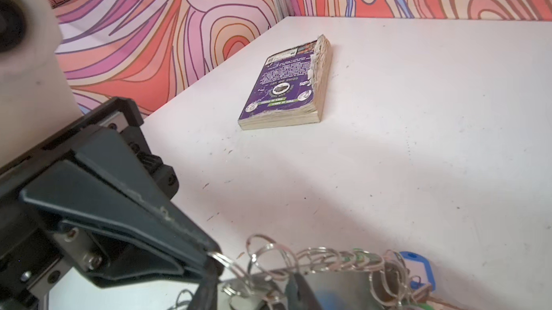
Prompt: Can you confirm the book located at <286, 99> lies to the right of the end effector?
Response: Yes.

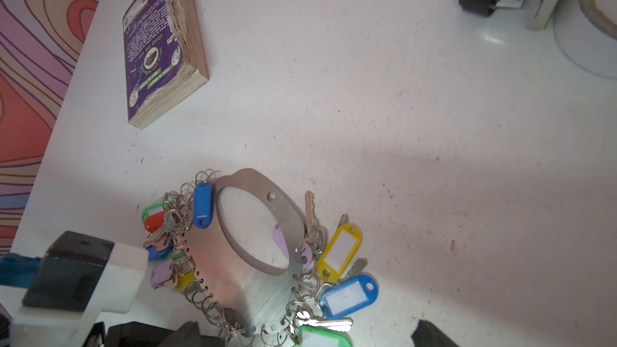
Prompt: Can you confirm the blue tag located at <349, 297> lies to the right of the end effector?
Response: Yes.

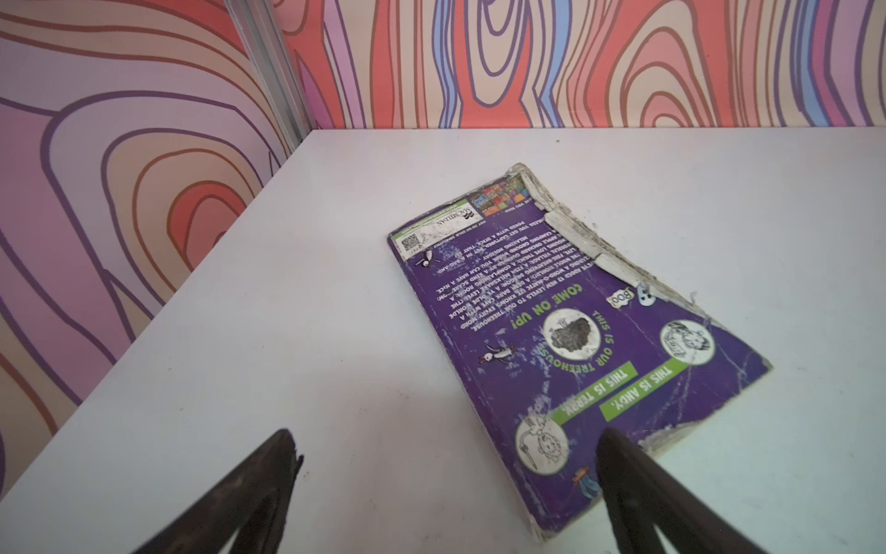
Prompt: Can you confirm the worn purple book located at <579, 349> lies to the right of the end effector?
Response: Yes.

